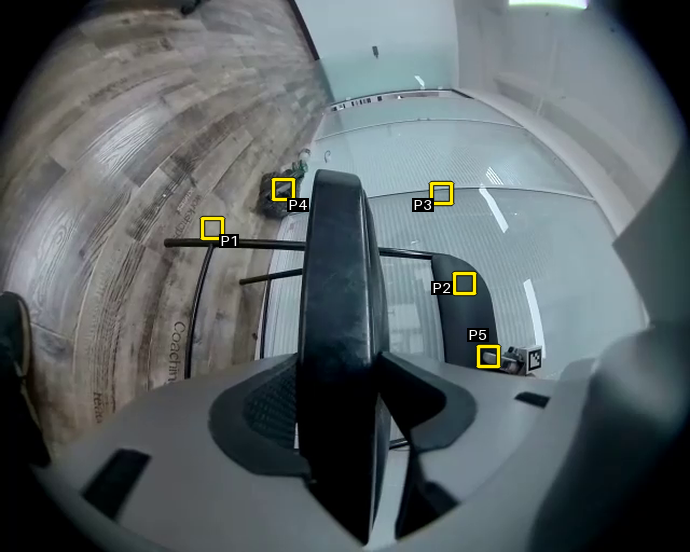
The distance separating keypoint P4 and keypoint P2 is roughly 91.8cm.
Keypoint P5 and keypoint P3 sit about 81.7cm from each other.
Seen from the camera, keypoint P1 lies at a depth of 49.4cm.
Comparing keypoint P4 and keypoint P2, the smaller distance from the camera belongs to keypoint P2.
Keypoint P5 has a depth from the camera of 30.9cm.
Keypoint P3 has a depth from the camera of 76.1cm.
